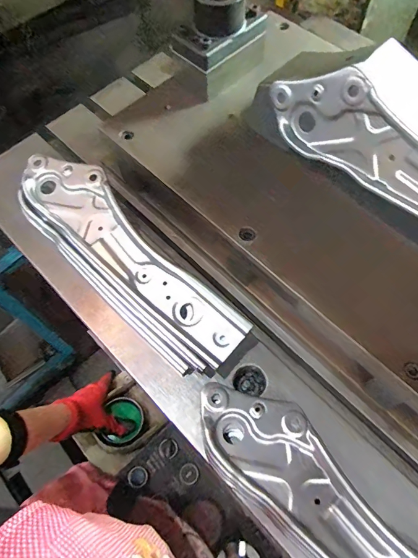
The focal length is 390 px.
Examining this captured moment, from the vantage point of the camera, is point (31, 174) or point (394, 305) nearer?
point (394, 305)

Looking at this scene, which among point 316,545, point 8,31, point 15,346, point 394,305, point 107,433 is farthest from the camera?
point 8,31

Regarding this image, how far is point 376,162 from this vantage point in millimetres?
453

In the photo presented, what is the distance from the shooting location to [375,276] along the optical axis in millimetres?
511

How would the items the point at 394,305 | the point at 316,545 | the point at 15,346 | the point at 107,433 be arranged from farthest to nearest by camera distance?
the point at 15,346
the point at 107,433
the point at 394,305
the point at 316,545

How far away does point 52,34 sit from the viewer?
2.40 m

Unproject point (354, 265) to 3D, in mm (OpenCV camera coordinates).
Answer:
(193, -18, 521)

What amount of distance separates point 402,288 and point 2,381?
4.546 feet

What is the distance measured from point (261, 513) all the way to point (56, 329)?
1.14 m

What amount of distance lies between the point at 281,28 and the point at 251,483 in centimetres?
72.2

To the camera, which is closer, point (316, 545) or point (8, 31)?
point (316, 545)

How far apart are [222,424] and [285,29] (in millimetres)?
665

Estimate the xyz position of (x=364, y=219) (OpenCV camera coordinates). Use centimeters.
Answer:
(20.4, -7.8, 51.4)

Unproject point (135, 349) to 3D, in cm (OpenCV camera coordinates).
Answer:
(-10.9, 10.3, 57.8)

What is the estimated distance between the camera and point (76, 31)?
2.43 meters

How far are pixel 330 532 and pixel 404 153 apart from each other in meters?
0.43

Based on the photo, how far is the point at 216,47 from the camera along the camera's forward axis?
54.8 cm

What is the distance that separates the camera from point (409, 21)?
0.98m

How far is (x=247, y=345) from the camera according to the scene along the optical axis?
573 millimetres

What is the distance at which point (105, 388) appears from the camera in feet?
2.14

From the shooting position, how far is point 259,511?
0.46 meters

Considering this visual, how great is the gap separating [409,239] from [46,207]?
51.7 centimetres
